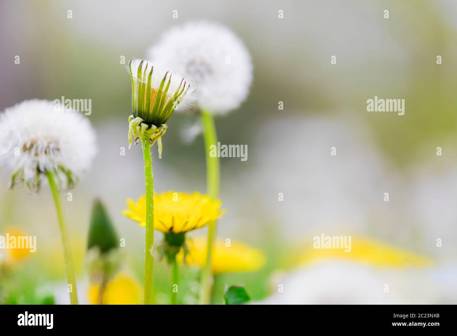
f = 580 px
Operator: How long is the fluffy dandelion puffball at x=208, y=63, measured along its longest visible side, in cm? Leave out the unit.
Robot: 4.6
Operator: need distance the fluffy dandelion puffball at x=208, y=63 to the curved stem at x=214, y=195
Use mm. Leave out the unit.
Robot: 63
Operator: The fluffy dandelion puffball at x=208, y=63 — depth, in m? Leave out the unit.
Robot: 0.258
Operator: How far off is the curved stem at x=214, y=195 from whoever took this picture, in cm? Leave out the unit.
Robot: 23.3
